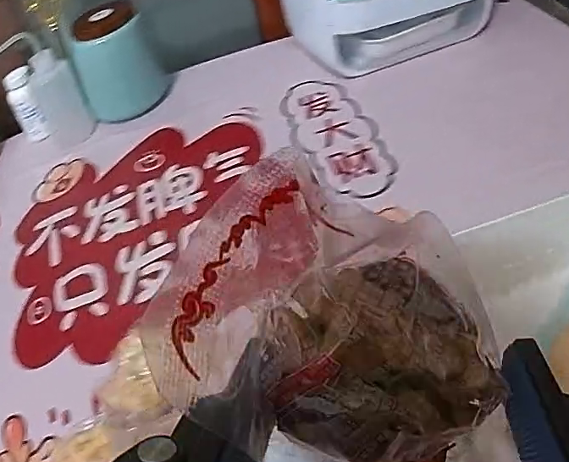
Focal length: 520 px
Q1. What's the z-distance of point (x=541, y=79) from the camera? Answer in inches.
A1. It's about 22.0 in away.

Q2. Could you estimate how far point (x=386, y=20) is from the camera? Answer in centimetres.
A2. 55.1 cm from the camera.

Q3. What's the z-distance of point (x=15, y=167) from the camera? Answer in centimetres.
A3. About 64.0 cm.

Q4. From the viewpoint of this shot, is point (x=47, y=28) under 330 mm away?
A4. No

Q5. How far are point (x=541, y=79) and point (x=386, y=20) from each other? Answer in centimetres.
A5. That's roughly 20.4 cm.

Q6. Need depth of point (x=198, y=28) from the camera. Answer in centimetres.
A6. 72.5 cm or so.

